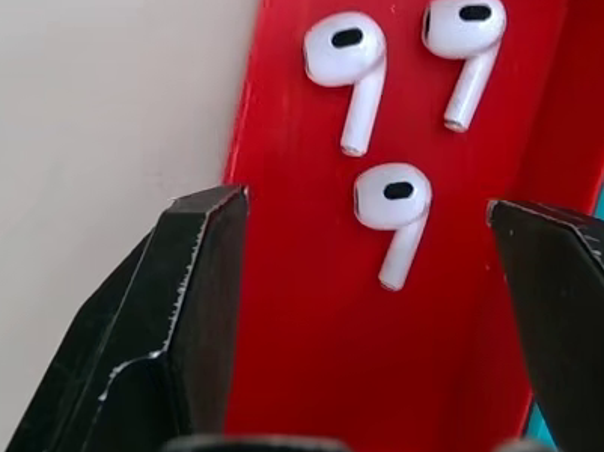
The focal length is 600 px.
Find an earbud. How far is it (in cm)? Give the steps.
Location: (390, 192)
Opposite edges: (393, 163), (393, 290)
Apparent size = 290 - 163 = 127 px
Real size ≈ 3.1 cm
Depth = focal length · real size / apparent size = 600 · 3.1 / 127 = 14.6 cm
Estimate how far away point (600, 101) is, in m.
0.125
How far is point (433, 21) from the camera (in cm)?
13.1
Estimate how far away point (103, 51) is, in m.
0.130
